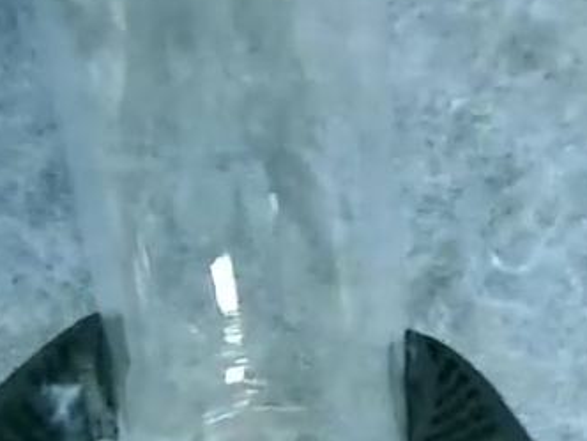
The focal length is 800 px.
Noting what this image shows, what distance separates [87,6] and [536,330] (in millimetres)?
90

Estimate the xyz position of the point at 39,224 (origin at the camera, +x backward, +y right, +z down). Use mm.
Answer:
(-125, -41, 1)

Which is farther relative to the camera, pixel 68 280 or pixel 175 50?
pixel 68 280

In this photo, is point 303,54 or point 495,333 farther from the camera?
point 495,333

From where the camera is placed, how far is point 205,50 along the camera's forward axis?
11.0 cm

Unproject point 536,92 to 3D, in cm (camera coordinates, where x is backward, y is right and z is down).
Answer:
(-12.3, 3.6, -1.9)

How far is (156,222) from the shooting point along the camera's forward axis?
0.119 m

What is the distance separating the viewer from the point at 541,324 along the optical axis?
138 mm

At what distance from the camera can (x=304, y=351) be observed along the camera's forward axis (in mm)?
129

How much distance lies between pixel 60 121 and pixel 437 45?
0.189 ft

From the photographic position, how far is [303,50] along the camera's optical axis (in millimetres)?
116

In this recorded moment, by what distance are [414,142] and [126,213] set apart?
0.046 m

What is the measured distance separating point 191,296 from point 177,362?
0.012m

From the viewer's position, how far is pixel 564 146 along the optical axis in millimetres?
126

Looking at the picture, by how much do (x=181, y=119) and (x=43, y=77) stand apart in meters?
0.023

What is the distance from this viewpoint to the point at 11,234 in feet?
0.412

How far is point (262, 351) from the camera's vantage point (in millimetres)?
129

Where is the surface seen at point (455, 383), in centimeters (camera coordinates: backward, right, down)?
(-11.0, 2.2, 2.2)

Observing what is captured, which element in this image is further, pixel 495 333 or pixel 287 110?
pixel 495 333

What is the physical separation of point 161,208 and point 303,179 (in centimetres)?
2.2

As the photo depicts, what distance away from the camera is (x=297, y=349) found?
129 millimetres
